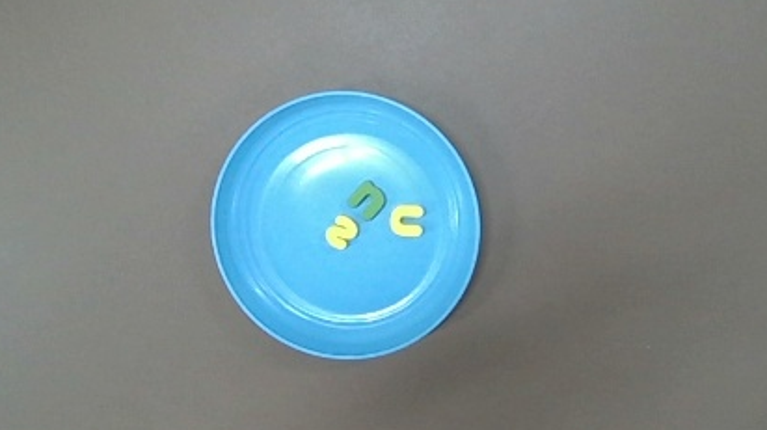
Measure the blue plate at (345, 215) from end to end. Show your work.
True span ≈ 19.6 cm
Edges: (346, 92), (346, 358)
Span in pixels = 358 − 92 = 266 px
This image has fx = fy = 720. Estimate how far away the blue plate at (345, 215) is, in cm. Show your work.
Distance = focal length × true span / span in pixels = 720 × 19.6 / 266 = 53.1 cm
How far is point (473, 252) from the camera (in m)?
0.519
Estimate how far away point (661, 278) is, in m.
0.535
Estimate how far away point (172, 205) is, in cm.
55.5
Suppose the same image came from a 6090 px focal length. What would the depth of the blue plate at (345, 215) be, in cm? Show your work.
Distance = focal length × true span / span in pixels = 6090 × 19.6 / 266 = 448.7 cm
